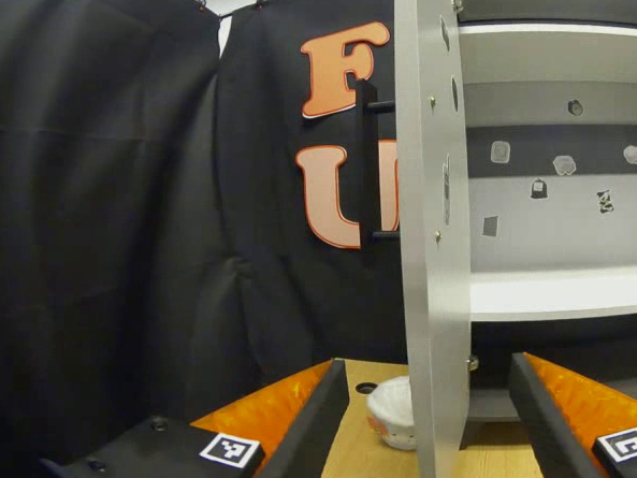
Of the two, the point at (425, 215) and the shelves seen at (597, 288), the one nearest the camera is the point at (425, 215).
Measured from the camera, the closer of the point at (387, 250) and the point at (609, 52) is the point at (609, 52).
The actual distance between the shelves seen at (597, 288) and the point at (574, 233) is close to twenty-four centimetres.
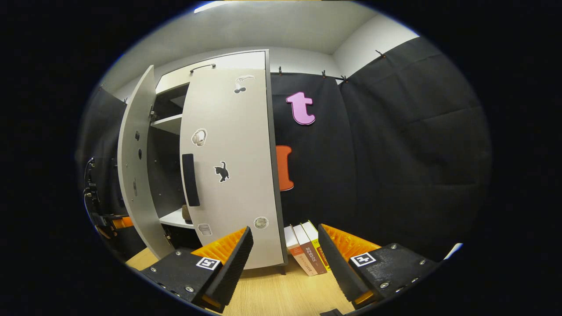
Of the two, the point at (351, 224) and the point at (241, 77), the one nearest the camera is the point at (241, 77).
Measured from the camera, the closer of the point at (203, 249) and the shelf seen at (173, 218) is the point at (203, 249).
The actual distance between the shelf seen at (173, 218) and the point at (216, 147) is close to forty-two centimetres.
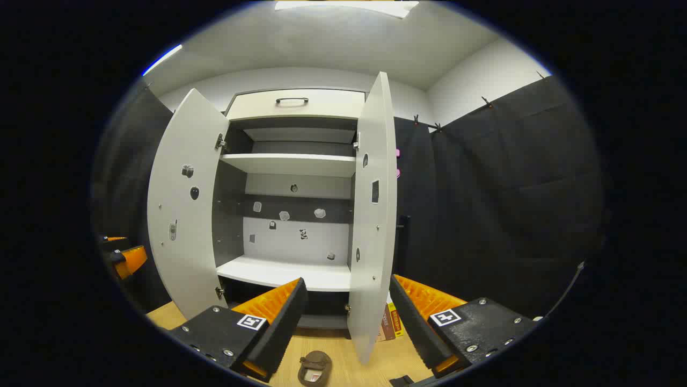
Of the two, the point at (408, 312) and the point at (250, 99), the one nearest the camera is the point at (408, 312).
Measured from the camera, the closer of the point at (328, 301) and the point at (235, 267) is the point at (235, 267).
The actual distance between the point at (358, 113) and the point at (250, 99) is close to forty-seven centimetres.
